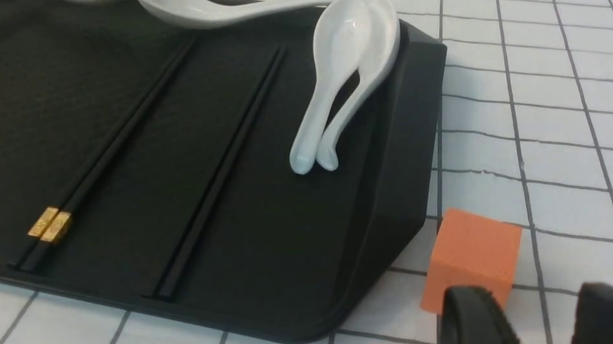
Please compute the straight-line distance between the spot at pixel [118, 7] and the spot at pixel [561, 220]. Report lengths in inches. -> 16.0 in
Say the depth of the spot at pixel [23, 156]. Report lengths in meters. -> 0.367 m
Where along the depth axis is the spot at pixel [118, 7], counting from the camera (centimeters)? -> 52.4 cm
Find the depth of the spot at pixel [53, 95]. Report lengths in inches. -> 16.5 in
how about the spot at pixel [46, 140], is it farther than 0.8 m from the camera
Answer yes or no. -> no
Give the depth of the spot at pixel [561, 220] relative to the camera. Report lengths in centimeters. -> 32.6 cm
